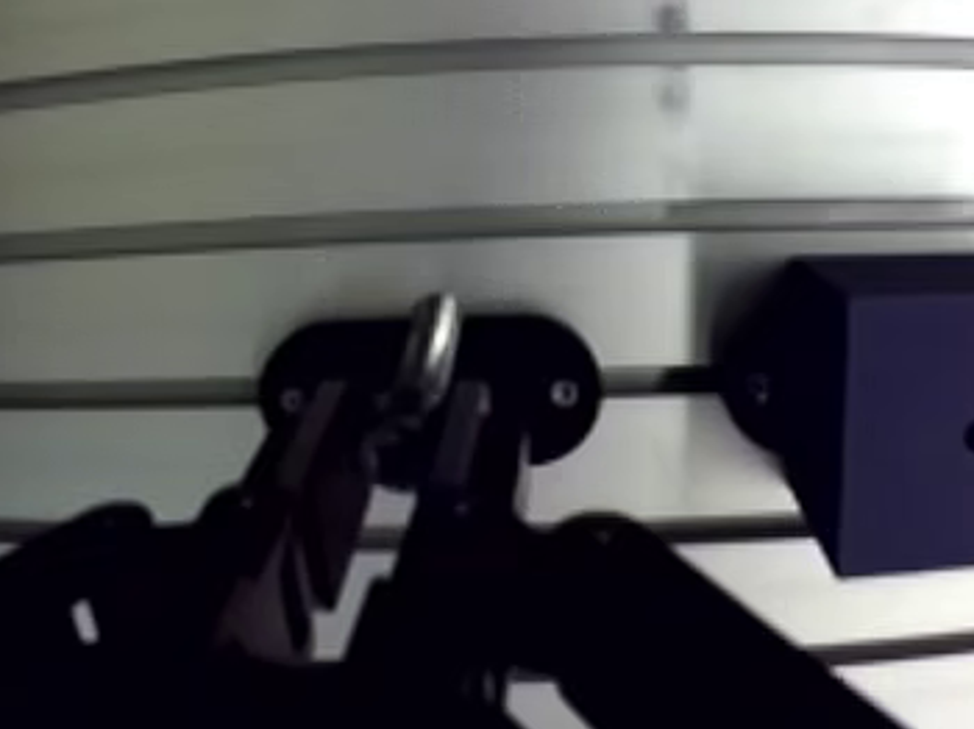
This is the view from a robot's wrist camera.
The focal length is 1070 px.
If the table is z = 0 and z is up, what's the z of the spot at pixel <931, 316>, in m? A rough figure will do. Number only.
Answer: 0.07
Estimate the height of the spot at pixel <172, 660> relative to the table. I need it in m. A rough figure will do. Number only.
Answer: 0.22
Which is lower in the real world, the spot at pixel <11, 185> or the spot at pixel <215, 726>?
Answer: spot at pixel <11, 185>
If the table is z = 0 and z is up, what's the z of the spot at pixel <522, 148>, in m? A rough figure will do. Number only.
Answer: 0.00
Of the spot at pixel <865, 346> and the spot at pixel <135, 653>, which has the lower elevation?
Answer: spot at pixel <865, 346>
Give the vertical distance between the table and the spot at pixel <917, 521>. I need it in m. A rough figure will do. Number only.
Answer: 0.07
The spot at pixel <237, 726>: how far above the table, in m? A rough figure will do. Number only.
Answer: 0.23
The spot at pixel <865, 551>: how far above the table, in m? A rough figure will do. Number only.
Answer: 0.07
